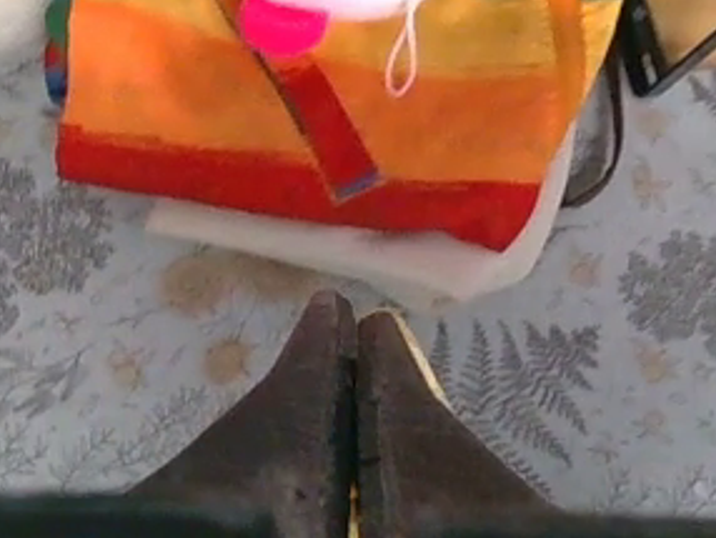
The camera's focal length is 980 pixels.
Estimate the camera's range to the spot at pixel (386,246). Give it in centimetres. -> Maybe 43.3 centimetres.
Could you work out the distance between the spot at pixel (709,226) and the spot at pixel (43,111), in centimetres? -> Best guess: 34.9 centimetres.
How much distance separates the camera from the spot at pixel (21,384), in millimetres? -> Approximately 434 millimetres.
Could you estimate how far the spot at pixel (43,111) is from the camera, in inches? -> It's roughly 18.3 inches from the lens.
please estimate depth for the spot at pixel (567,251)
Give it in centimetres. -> Approximately 50.0 centimetres.
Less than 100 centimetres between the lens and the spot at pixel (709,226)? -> Yes
